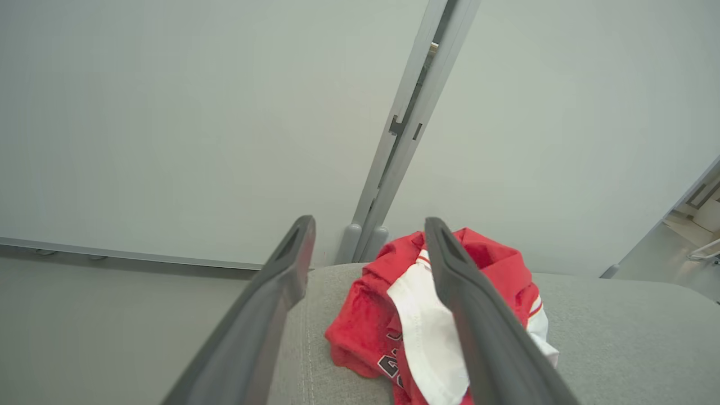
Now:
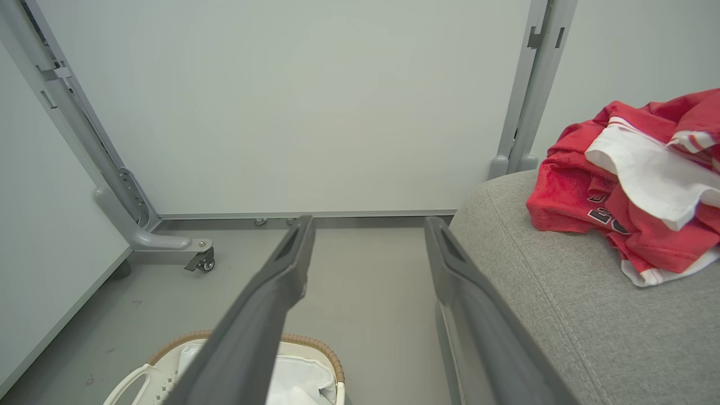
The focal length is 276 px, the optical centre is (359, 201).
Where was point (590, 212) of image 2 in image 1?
[381, 360]
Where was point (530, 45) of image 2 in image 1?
[391, 130]
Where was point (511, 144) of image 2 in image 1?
[365, 215]
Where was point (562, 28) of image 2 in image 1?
[420, 124]
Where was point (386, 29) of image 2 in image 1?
[247, 70]
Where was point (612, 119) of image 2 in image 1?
[422, 252]
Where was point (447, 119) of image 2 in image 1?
[305, 180]
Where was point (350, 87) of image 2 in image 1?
[195, 120]
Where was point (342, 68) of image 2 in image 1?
[187, 96]
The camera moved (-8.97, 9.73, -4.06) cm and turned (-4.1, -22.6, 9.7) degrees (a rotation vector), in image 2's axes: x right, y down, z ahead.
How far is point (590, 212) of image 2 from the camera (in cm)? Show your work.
Same point in image 1: (381, 360)
Lens distortion: small
With the camera's turn undone = (381, 360) rotated by (4.1, 22.6, -9.7) degrees = (526, 338)
Parallax in y = 338 - 212 = 126 px
Pixels from centre = 338 - 201 = 137 px
Depth = (focal length * move down - pixels from centre * move ahead) / parallax = (276 * 9.73 - 137 * (-4.06)) / 126 = (2685.48 - (-556.22)) / 126 = 3241.7 / 126 = 25.7 cm
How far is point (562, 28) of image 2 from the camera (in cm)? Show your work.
Same point in image 1: (420, 124)
Lens distortion: too large to triangulate
Depth by eye ≈ 50.4 cm
